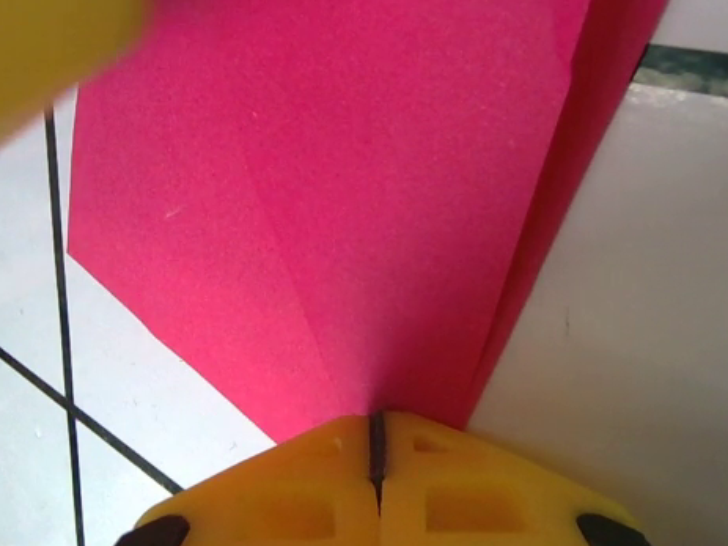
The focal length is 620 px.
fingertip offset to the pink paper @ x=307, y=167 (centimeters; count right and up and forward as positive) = [-1.1, +3.9, +1.5]
